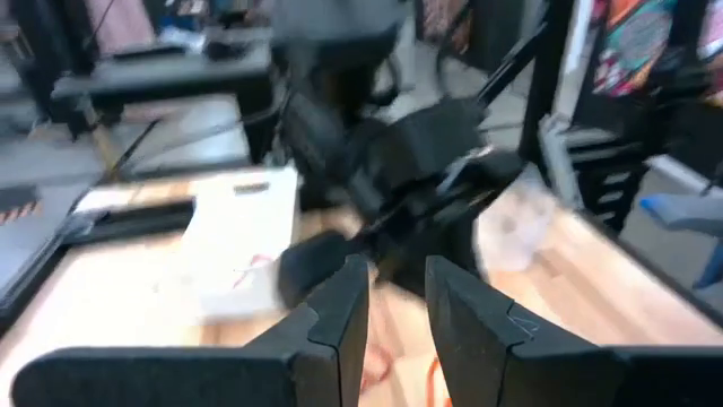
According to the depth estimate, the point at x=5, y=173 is 2706 mm from the camera.
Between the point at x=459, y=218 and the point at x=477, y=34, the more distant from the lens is the point at x=477, y=34.
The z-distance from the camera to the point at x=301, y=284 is 179 mm.
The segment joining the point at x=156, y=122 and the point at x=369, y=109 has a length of 3900 mm.
